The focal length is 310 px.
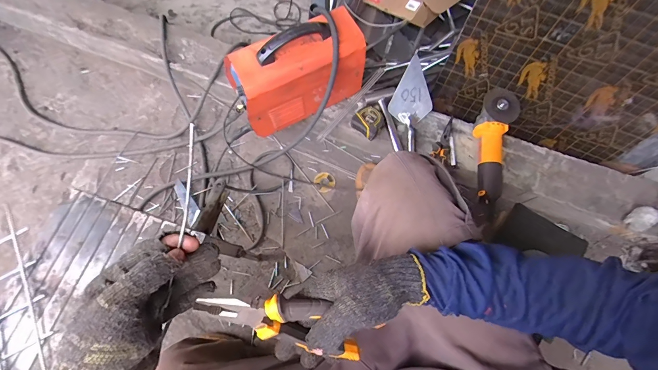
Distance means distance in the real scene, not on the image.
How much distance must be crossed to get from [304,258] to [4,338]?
0.571m

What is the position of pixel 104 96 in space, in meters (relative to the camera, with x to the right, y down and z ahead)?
(-0.748, -0.296, 1.022)

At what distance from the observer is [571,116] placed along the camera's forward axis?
2.695 ft

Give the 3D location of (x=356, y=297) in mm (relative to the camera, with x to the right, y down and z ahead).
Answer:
(27, 109, 297)

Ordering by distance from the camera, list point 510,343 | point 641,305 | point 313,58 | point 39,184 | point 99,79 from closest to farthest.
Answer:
point 641,305 → point 510,343 → point 313,58 → point 39,184 → point 99,79

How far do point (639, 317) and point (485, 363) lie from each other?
0.152 m

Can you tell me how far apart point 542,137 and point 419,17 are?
1.943 feet

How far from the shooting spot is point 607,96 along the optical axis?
744 millimetres

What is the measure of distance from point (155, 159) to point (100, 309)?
32.06 inches

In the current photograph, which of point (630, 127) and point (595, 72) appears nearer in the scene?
point (595, 72)

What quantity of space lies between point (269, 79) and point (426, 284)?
553 millimetres

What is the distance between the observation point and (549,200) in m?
0.813

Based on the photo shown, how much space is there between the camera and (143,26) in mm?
972

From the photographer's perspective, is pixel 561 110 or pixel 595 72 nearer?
pixel 595 72

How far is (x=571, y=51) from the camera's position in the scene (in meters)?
0.702

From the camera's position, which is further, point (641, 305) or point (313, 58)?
point (313, 58)

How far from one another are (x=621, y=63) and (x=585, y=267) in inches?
25.78

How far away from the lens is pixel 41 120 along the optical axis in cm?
100.2

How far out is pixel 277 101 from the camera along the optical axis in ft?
2.429

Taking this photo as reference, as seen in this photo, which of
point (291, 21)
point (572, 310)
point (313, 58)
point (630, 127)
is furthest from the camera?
point (291, 21)

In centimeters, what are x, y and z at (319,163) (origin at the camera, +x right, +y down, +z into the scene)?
(-2.9, -6.6, 93.8)

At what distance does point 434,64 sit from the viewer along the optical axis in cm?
109.7

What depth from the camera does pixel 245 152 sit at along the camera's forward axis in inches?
37.42
